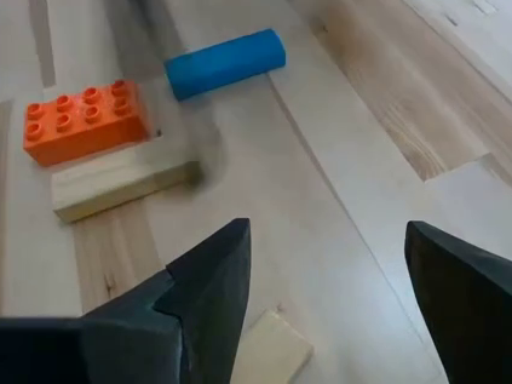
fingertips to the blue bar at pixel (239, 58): 0.173 metres
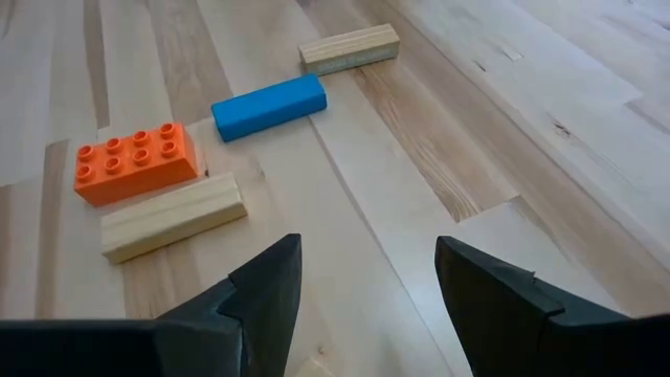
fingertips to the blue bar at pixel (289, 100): 0.151 metres
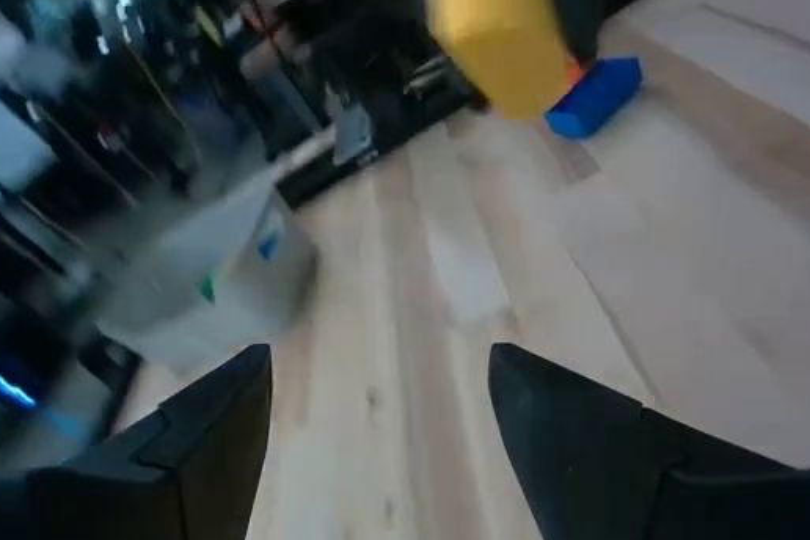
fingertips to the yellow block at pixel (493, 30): 0.080 metres
